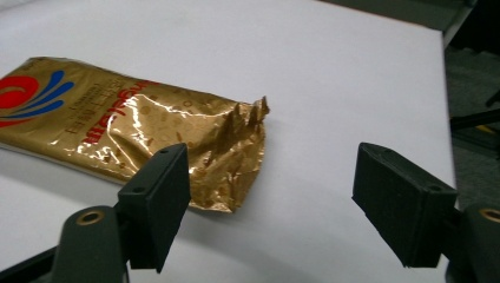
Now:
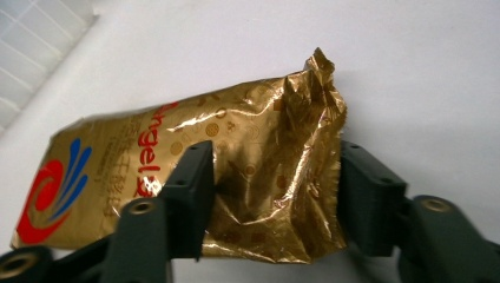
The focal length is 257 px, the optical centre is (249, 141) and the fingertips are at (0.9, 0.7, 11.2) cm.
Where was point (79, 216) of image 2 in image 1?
[40, 124]
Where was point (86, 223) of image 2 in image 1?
[44, 130]
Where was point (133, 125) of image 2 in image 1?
[118, 82]
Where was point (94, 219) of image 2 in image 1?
[54, 130]
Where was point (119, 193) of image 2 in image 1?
[86, 121]
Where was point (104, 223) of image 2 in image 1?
[62, 135]
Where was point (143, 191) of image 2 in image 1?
[103, 122]
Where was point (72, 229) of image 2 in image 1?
[27, 130]
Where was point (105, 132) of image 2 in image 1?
[91, 77]
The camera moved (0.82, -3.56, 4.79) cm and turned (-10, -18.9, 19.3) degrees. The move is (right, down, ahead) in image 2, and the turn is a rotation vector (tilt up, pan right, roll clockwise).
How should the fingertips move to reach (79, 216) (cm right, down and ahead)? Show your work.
In image 1: (40, 124)
Lens distortion: small
Corrected for the turn = (40, 124) rotated by (10, 18.9, -19.3) degrees = (151, 132)
Shift in y = 132 - 216 = -84 px
Pixels from centre = 132 - 141 = -9 px
Depth = (focal length · move down - pixels from centre · move ahead) / shift = (257 · (-3.56) - (-9) · 4.79) / (-84) = (-914.92 - (-43.11)) / (-84) = -871.81 / (-84) = 10.4 cm
Right of the camera = (x - centre x) · depth / focal length = (79 - 249) · 10.4 / 257 = -6.9 cm
Down from the camera = (y - centre y) · depth / focal length = (216 - 141) · 10.4 / 257 = 3.0 cm
Offset = (right, down, depth) - fingertips = (-6.9, 3.0, 10.4) - (0.9, 0.7, 11.2) = (-7.8, 2.3, -0.8) cm
Between the fingers? no
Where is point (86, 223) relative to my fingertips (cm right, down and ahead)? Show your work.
In image 1: (44, 130)
Lens distortion: small
Corrected for the turn = (44, 130) rotated by (10, 18.9, -19.3) degrees = (155, 135)
Shift in y = 135 - 223 = -88 px
Pixels from centre = 135 - 141 = -6 px
Depth = (focal length · move down - pixels from centre · move ahead) / shift = (257 · (-3.56) - (-6) · 4.79) / (-88) = (-914.92 - (-28.74)) / (-88) = -886.18 / (-88) = 10.1 cm
Right of the camera = (x - centre x) · depth / focal length = (86 - 249) · 10.1 / 257 = -6.4 cm
Down from the camera = (y - centre y) · depth / focal length = (223 - 141) · 10.1 / 257 = 3.2 cm
Offset = (right, down, depth) - fingertips = (-6.4, 3.2, 10.1) - (0.9, 0.7, 11.2) = (-7.3, 2.5, -1.1) cm
Between the fingers? no
